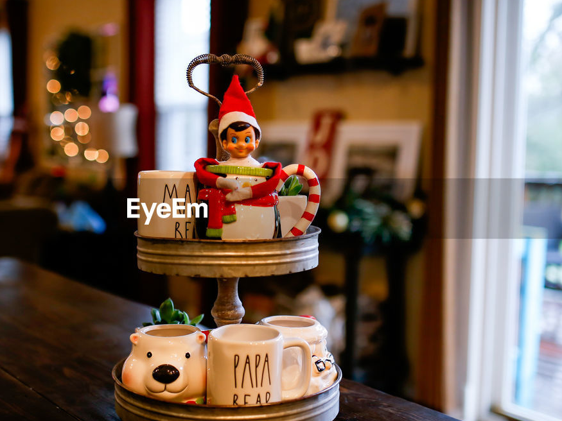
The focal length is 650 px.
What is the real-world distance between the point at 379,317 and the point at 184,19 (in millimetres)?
2659

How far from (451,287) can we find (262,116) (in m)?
1.63

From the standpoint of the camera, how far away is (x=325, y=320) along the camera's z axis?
2.93 m

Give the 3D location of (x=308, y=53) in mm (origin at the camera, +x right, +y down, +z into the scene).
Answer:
(134, -773, 3217)

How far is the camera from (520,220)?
9.03 ft

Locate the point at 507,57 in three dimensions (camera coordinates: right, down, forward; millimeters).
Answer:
(931, -632, 2758)

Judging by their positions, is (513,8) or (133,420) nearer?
(133,420)

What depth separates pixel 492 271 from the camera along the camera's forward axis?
2799 millimetres

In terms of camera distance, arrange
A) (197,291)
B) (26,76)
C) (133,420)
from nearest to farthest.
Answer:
1. (133,420)
2. (197,291)
3. (26,76)

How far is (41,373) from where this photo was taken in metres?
1.09

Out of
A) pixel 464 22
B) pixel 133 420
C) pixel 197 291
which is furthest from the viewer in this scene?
pixel 197 291

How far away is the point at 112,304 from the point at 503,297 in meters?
1.85

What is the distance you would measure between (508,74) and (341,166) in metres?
0.84

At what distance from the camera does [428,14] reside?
2943 millimetres

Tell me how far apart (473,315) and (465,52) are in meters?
1.08

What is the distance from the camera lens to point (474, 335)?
9.09ft

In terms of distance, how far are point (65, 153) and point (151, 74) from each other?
134cm

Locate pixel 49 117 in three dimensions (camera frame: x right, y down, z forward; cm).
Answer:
(-220, -88, 604)

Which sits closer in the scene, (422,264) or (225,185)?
(225,185)

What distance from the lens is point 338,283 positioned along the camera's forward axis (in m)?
3.33

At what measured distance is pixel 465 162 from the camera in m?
2.73

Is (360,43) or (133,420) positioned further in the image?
(360,43)

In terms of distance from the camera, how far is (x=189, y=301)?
181 inches
